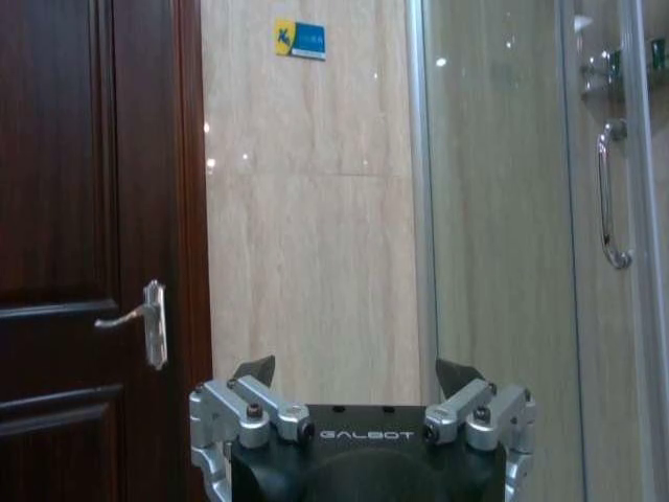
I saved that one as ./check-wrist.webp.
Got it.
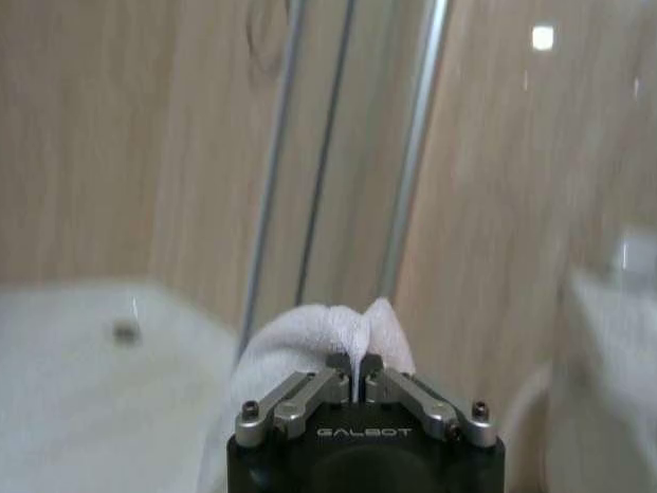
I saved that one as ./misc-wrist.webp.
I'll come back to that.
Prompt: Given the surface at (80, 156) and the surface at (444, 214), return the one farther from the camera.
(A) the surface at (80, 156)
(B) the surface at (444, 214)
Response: A

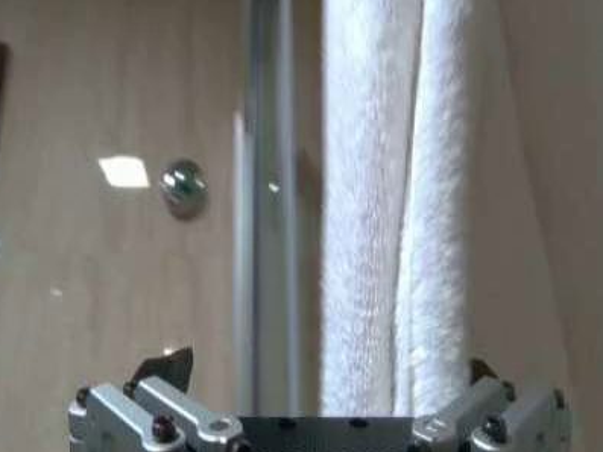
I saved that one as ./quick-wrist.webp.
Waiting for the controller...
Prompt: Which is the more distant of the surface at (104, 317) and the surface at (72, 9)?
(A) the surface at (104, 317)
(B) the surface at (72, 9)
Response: B

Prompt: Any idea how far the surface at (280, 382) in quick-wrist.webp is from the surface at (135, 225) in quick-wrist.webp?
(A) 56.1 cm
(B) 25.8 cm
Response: A

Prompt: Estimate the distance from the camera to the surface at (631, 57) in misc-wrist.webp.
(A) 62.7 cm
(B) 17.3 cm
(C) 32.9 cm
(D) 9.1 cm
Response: A

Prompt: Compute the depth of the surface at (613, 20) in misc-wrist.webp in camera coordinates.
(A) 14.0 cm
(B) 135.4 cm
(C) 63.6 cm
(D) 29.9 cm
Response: C

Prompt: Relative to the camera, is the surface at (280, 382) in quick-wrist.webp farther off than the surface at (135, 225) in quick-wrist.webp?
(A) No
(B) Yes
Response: A

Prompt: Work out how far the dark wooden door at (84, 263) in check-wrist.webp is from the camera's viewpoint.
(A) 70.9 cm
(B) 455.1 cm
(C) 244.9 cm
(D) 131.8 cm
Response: A

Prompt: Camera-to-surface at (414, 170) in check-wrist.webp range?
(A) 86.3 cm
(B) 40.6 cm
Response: A

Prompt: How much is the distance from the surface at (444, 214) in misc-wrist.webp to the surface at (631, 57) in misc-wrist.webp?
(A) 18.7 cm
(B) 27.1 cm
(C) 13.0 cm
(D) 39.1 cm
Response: D

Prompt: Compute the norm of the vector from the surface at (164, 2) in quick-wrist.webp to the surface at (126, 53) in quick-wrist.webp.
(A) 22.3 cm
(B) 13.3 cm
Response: B

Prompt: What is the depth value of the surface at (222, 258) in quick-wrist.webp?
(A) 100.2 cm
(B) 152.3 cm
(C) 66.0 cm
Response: A

